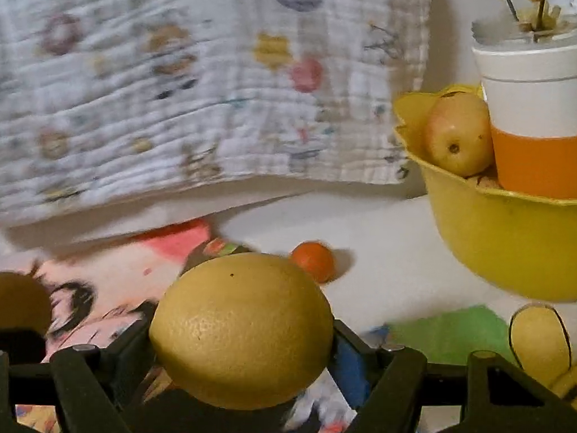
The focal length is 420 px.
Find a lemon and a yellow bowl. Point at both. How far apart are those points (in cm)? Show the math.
Lemon: pixel (241, 331), depth ≈ 11.3 cm
Yellow bowl: pixel (545, 249), depth ≈ 17.7 cm
Gap across the image ≈ 16.0 cm
Depth gap = 17.7 - 11.3 = 6.4 cm
Distance = √(gap across the image² + depth gap²) = √(16.0² + 6.4²) = 17.2 cm
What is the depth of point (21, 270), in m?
0.436
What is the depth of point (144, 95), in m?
0.311
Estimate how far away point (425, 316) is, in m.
0.247
